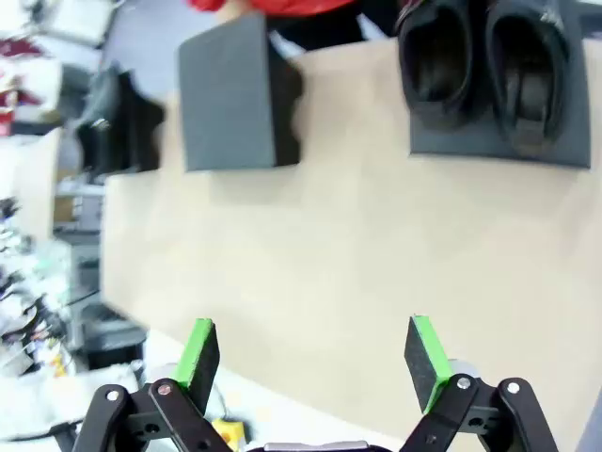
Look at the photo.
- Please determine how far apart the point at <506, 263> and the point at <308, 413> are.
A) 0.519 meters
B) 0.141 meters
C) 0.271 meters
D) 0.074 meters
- A
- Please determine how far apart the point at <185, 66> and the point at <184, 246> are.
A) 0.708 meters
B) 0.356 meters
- B
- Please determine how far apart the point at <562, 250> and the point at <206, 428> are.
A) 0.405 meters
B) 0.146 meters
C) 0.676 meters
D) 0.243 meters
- A
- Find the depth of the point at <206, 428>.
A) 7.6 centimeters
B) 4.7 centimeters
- A
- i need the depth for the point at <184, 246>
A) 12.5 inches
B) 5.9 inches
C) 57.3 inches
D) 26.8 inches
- D
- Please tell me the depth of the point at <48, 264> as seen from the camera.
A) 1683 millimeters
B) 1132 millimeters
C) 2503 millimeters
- A
